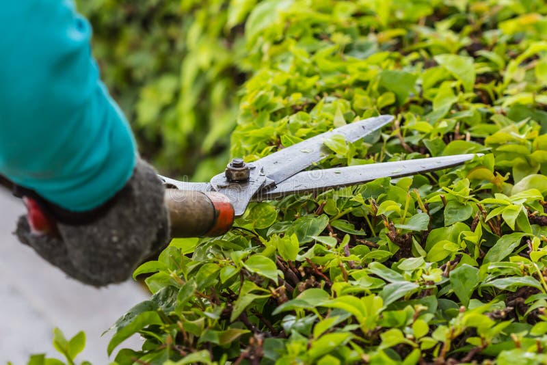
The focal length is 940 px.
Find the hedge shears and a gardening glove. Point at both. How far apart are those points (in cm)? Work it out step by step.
Hedge shears: at (279, 181), depth: about 98.4 cm
Gardening glove: at (100, 231), depth: about 78.8 cm
Difference in the image plane: about 15.8 cm
Depth difference = 98.4 - 78.8 = 19.6 cm
Straight-line distance = sqrt(difference in the image plane^2 + depth difference^2) = sqrt(15.8^2 + 19.6^2) = 25.2 cm
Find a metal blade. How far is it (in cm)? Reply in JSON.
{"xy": [357, 174], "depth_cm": 98.3}
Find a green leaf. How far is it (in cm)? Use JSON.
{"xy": [513, 283], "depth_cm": 86.2}
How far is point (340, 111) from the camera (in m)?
1.17
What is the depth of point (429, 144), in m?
1.11
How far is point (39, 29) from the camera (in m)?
0.72
